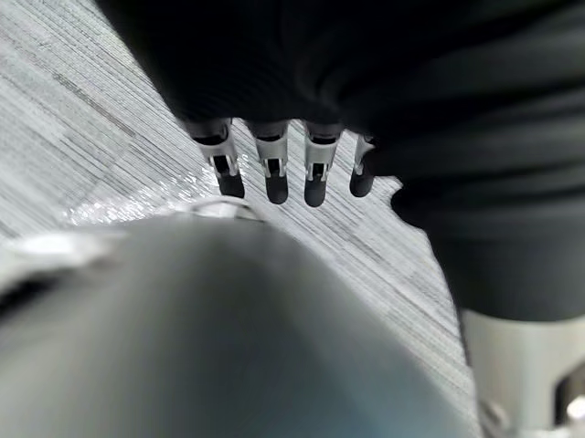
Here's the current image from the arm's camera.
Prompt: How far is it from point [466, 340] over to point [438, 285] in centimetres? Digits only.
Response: 56.1

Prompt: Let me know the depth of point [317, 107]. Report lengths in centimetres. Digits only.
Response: 7.8

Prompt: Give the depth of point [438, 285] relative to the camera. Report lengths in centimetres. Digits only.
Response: 57.1

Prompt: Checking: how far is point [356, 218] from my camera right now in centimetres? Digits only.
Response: 53.5

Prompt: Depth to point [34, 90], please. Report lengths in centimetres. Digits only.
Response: 43.1

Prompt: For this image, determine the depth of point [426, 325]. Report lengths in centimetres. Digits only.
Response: 58.2

